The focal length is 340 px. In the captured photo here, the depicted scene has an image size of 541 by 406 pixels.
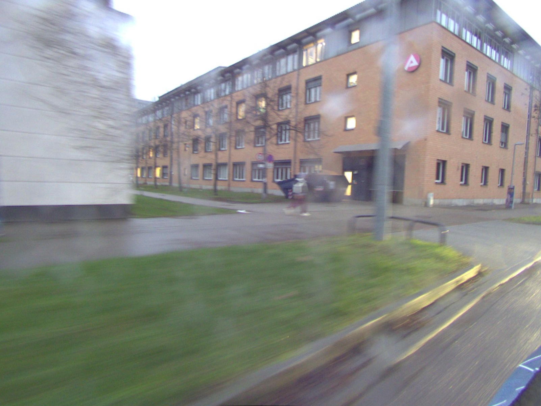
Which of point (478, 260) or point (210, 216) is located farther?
point (210, 216)

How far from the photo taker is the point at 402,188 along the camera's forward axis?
23.0 meters

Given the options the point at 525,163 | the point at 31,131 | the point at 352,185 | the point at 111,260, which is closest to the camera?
the point at 31,131

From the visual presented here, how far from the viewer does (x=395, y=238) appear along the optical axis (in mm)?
8028

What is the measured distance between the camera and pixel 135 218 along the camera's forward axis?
9.94 meters

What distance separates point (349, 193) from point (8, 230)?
24.2 m

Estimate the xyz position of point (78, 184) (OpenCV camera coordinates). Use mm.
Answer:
(-5329, -502, 9169)

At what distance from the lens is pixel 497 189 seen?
28692mm

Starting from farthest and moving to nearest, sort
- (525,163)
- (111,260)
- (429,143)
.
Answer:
(525,163)
(429,143)
(111,260)

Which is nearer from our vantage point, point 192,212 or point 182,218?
point 182,218

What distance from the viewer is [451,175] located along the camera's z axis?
23.3 meters

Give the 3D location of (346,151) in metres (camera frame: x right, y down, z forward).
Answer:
(5.81, -3.84, 26.02)

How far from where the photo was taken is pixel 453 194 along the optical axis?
2357cm

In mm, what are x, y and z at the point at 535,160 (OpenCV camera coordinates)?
(26488, -4077, 34436)

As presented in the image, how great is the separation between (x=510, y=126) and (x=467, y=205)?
1243 cm

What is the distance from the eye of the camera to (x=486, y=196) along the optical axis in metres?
27.2

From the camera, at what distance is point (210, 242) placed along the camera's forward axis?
22.7ft

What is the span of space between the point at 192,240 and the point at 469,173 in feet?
81.7

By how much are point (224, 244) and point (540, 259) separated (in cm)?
681

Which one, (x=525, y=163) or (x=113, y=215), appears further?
(x=525, y=163)

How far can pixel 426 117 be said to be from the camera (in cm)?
2115

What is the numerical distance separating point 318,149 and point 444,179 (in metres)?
9.67

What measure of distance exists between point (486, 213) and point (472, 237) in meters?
9.09
